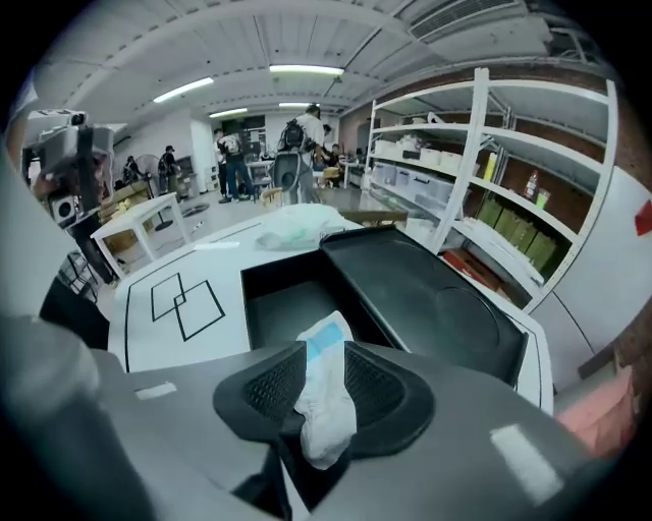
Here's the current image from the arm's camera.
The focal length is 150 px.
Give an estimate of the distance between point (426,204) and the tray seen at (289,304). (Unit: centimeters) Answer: 164.9 centimetres
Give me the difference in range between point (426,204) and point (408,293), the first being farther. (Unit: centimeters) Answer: 116.2 centimetres
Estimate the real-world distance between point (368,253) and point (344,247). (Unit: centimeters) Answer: 3.1 centimetres
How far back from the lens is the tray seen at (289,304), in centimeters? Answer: 19.5 centimetres
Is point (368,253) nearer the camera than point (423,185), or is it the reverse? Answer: point (368,253)
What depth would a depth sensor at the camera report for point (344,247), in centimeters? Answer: 19.5 centimetres
